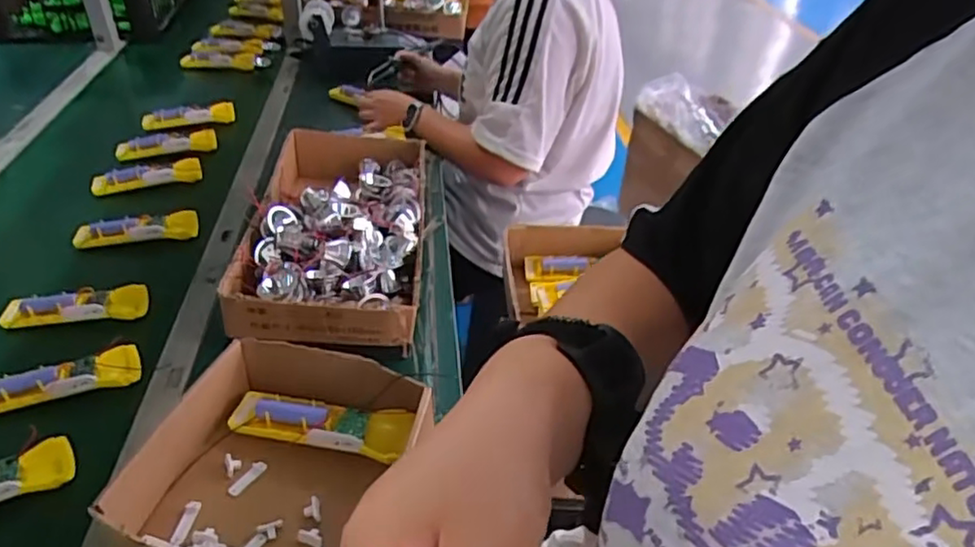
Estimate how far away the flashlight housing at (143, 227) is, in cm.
95.3
